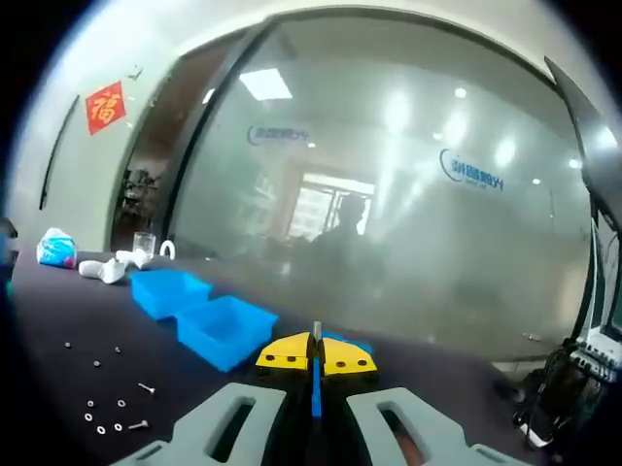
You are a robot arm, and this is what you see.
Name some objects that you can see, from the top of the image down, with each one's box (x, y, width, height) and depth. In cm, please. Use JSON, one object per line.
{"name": "blue plastic tray", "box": [130, 270, 83, 49], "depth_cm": 35.0}
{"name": "blue plastic tray", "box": [175, 296, 104, 76], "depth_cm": 33.3}

